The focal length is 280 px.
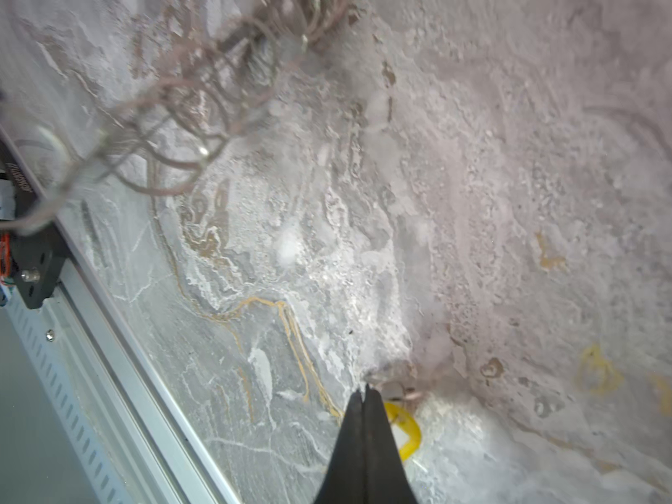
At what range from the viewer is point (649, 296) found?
0.279 ft

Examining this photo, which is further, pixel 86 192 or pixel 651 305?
pixel 86 192

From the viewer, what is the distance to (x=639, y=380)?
0.287ft

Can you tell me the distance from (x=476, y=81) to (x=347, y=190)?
0.227 feet

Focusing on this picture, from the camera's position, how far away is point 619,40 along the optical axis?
86 mm

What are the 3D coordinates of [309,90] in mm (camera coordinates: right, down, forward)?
(-13, -77, 145)

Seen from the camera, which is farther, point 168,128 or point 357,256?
point 168,128

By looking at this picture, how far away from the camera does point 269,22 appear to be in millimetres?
156

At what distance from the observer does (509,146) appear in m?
0.10

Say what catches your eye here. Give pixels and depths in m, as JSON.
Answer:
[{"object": "keys", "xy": [403, 430], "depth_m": 0.125}]

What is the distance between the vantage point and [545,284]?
0.10 meters

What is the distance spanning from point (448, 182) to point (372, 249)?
4.4 centimetres

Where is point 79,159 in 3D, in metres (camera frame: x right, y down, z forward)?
(-0.207, -0.071, 0.252)

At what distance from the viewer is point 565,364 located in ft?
0.32

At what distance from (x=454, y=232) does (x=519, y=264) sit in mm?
27

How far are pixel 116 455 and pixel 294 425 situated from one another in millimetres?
175

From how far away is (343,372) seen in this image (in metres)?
0.14

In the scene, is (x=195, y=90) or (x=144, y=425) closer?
(x=195, y=90)
